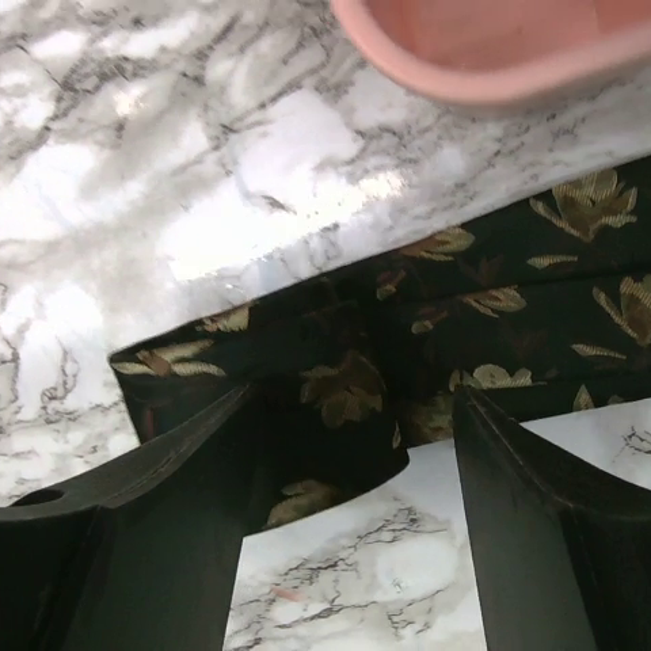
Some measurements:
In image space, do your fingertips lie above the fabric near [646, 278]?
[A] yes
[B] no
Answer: [B]
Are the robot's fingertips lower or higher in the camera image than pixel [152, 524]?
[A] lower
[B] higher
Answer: [B]
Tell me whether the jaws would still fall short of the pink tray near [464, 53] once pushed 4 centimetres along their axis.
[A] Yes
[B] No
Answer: [A]
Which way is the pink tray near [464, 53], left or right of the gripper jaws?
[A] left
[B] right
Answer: [B]
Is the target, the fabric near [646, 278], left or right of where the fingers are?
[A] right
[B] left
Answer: [A]
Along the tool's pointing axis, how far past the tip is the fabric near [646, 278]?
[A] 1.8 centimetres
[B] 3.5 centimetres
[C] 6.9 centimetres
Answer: [B]
